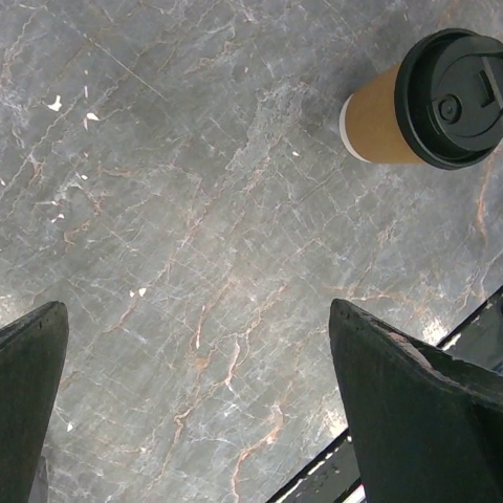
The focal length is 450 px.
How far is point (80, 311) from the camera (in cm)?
32.2
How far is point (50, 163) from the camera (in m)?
0.309
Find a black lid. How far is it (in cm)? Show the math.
Location: (461, 79)
Opposite edges: (436, 165), (476, 35)
Apparent size = √((476 - 436)² + (165 - 35)²) = 136 px
Real size ≈ 8.1 cm
Depth = focal length · real size / apparent size = 450 · 8.1 / 136 = 26.8 cm
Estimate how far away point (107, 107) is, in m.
0.318
